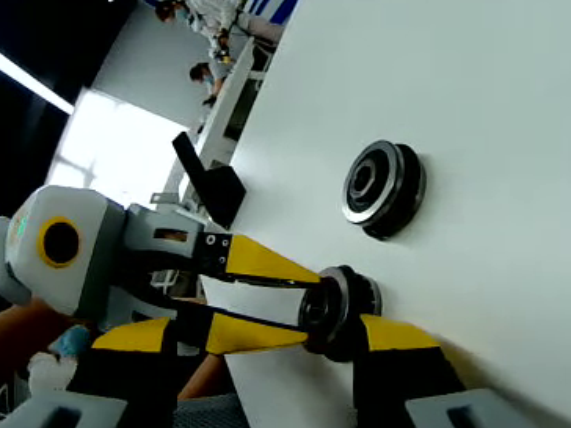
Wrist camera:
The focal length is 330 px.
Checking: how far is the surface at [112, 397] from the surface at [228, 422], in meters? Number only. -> 0.194
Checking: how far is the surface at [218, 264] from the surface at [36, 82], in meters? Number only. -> 3.382
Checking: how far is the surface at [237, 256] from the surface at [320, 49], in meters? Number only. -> 0.304
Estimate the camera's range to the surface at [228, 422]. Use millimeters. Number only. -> 213
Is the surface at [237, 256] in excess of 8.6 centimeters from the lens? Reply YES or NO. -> YES.
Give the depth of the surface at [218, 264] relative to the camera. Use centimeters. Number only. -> 16.2
